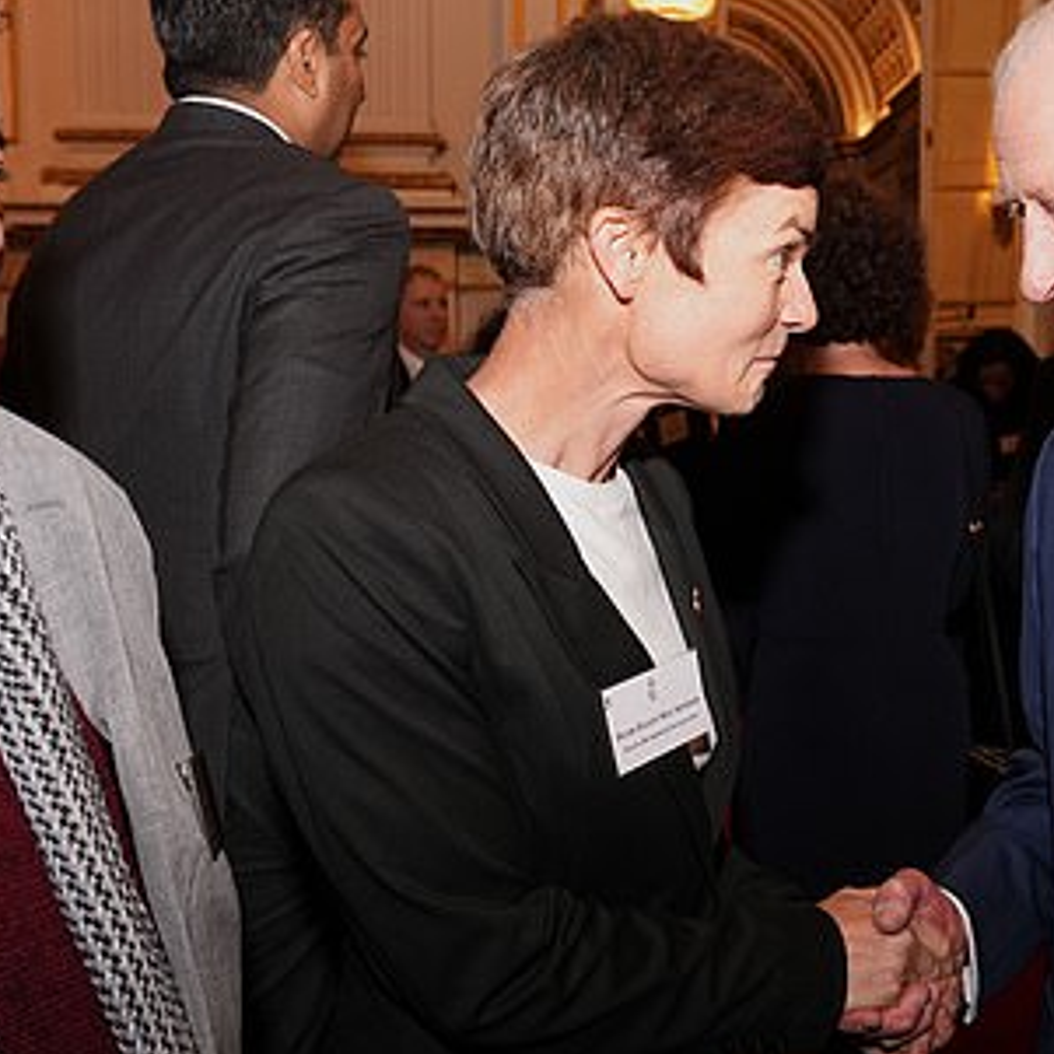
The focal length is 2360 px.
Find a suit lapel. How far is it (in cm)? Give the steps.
Position in the image: (593, 604)
Edge pixels: (446, 365), (730, 789)
Apparent size = sqrt((730 - 446)**2 + (789 - 365)**2) = 510 px
True size ~ 39.3 cm
Distance from the camera = focal length * true size / apparent size = 2360 * 39.3 / 510 = 181.9 cm
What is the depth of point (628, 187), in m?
1.877
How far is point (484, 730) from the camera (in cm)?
175.5
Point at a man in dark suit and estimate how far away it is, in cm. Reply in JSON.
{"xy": [218, 271], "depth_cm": 254.1}
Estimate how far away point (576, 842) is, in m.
1.804
